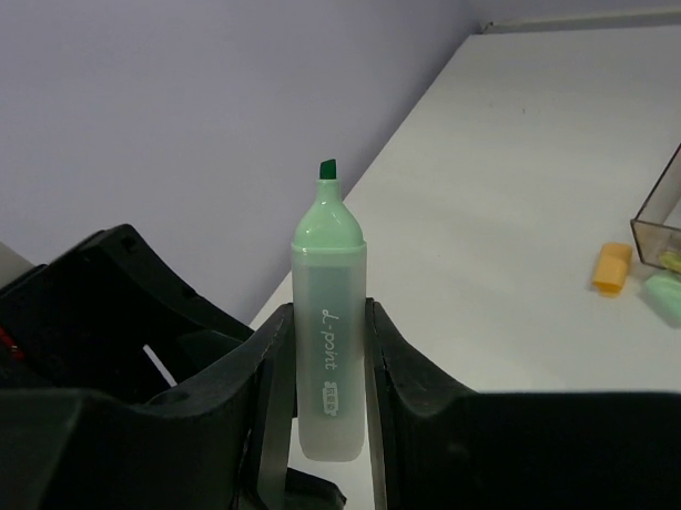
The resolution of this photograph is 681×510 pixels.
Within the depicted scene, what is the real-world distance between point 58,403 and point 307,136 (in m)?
0.598

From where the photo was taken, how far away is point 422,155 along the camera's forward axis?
23.42 inches

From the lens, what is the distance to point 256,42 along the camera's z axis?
0.525 metres

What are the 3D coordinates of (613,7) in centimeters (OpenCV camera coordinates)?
(34.5, -31.3, 54.4)

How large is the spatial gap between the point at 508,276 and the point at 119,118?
1.433 feet

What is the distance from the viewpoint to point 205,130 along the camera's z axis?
20.67 inches

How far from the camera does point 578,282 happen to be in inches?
15.03

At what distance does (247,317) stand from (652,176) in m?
0.518

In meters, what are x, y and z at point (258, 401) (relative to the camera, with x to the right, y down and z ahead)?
(-0.015, 0.028, 0.083)

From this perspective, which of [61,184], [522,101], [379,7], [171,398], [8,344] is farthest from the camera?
[379,7]

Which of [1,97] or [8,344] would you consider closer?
[8,344]

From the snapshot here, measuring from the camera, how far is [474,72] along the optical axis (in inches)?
24.67

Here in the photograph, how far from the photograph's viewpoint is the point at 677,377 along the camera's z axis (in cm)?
30.5

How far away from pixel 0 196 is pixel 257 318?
0.325 metres

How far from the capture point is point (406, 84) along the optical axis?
0.671 metres

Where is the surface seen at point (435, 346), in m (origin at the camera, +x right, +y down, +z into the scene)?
(0.094, 0.090, 0.431)

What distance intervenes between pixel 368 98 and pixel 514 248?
33.0 cm

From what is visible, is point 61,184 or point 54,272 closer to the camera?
point 54,272

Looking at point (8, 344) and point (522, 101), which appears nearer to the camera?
point (8, 344)

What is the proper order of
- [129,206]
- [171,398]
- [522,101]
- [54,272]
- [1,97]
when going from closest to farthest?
[171,398] < [54,272] < [1,97] < [129,206] < [522,101]

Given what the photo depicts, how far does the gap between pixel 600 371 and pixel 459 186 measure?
10.40 inches

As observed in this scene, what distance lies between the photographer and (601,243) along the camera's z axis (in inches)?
15.25

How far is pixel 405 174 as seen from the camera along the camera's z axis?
59.4 centimetres
